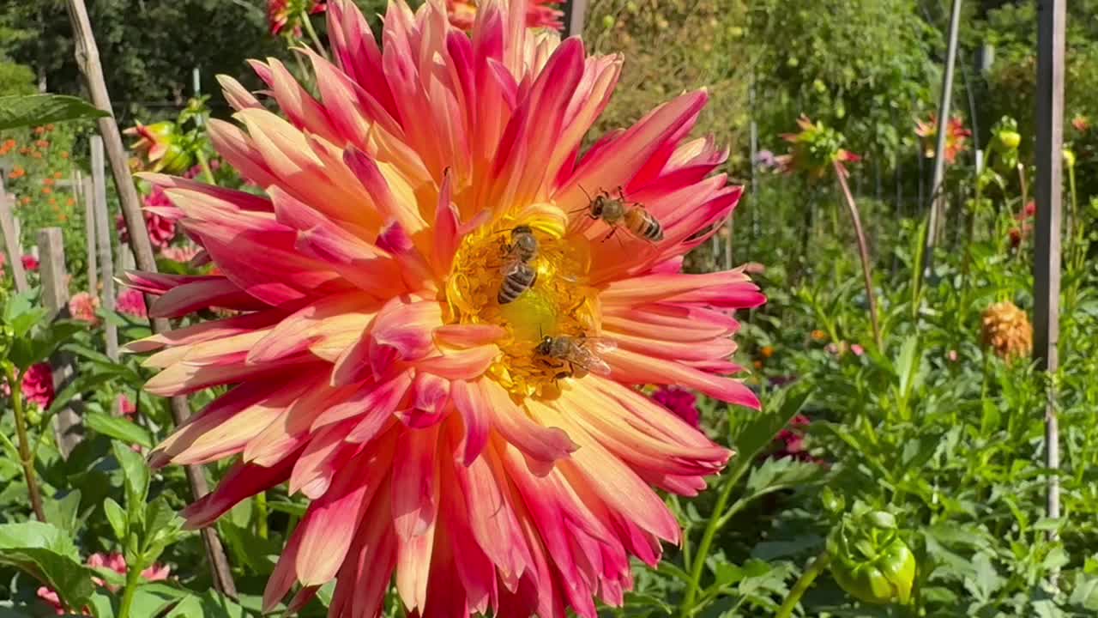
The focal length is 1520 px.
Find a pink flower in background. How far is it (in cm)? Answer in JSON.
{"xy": [110, 566], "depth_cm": 104.0}
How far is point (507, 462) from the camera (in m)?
0.786
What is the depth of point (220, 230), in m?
0.748
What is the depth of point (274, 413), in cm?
74.9
